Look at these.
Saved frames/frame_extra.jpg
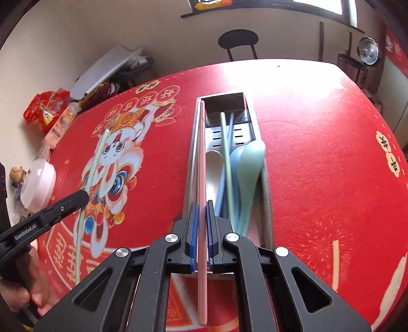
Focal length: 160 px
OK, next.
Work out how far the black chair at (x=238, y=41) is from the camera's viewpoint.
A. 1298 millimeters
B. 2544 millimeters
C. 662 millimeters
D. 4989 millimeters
C.

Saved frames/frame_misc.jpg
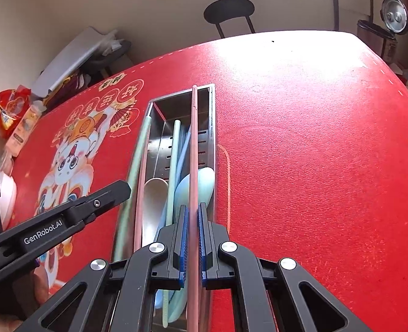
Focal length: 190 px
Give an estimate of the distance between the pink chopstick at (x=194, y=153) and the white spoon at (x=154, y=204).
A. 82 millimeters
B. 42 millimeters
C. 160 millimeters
A.

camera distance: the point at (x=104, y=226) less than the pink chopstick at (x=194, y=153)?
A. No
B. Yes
A.

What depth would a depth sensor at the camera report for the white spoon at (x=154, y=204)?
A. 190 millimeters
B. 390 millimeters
A.

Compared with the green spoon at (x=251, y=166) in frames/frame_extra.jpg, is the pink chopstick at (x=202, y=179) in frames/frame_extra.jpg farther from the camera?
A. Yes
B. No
B.

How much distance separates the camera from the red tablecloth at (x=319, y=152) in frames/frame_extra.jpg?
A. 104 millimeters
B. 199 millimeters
B.

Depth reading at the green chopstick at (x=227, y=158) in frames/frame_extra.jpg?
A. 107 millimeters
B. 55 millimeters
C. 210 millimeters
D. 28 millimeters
C.

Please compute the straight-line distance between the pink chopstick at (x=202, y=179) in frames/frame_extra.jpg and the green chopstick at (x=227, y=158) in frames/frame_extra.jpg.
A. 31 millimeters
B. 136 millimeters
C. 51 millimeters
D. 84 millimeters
D.

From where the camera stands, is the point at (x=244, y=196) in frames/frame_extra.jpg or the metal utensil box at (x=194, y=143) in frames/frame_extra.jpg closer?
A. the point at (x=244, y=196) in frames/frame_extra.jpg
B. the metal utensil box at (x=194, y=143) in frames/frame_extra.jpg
A.

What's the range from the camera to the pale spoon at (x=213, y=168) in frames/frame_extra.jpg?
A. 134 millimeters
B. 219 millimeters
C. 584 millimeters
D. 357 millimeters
B.

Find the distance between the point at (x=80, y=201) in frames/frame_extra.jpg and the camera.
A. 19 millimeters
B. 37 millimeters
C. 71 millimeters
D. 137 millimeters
D.

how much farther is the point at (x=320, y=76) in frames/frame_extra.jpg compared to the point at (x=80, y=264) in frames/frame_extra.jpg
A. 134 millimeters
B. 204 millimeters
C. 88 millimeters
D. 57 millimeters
C.

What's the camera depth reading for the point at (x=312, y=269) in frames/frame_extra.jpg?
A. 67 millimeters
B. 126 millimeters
B.

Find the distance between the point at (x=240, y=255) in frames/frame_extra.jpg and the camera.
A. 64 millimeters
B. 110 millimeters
A.

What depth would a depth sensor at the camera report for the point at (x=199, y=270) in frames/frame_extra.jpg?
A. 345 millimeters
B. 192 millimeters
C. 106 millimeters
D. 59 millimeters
C.

